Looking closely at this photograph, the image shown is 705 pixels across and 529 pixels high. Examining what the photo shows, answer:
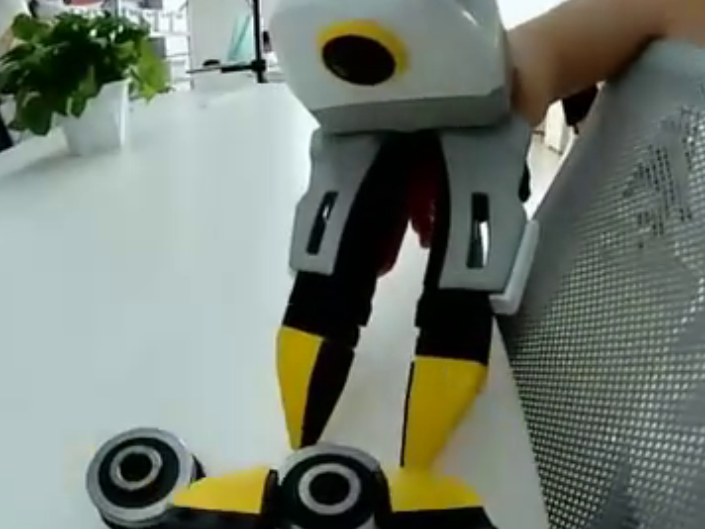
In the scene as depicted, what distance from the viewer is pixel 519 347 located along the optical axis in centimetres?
21.3

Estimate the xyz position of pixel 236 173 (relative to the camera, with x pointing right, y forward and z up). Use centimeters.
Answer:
(-13.6, 47.2, 10.8)

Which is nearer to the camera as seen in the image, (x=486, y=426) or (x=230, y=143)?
(x=486, y=426)

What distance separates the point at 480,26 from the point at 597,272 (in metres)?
0.133

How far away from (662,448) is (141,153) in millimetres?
725

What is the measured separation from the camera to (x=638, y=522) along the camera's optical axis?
10.3 cm

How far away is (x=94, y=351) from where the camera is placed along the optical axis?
0.195 m

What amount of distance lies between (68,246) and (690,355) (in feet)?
1.414

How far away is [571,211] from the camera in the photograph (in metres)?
0.214

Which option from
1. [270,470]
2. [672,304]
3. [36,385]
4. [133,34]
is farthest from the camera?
[133,34]

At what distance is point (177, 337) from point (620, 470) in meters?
0.221

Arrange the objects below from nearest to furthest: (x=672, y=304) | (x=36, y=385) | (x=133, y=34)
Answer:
(x=672, y=304)
(x=36, y=385)
(x=133, y=34)

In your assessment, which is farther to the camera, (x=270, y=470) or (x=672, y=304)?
(x=672, y=304)

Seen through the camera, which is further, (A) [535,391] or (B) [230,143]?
(B) [230,143]

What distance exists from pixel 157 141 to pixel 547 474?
0.753 m

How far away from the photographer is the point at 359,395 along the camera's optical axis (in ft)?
0.586

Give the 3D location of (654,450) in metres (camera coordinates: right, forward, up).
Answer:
(0.114, 0.115, -0.068)

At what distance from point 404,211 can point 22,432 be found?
0.210 m

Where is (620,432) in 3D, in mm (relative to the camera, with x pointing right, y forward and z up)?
(108, 132, -66)

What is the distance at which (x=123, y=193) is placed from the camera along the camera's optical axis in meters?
0.428

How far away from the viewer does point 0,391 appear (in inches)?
6.24

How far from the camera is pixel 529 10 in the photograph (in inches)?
184.72

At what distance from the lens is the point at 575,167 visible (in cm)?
21.9
